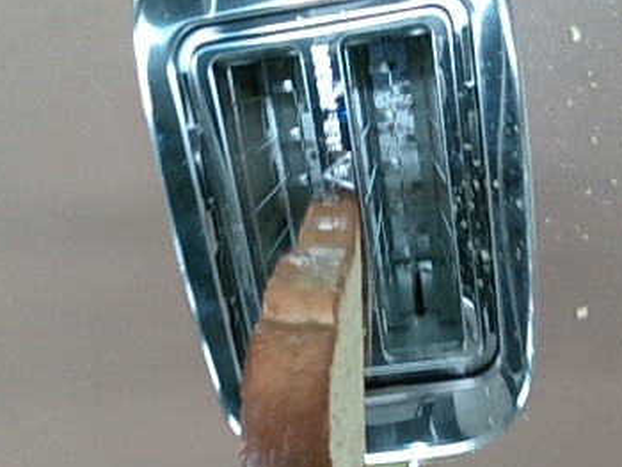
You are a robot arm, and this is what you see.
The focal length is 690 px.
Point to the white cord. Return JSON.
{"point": null}
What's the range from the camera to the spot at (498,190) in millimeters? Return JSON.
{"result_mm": 278}
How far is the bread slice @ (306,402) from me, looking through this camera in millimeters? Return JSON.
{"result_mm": 133}
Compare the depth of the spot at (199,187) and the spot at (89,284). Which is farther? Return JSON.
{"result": "spot at (89,284)"}
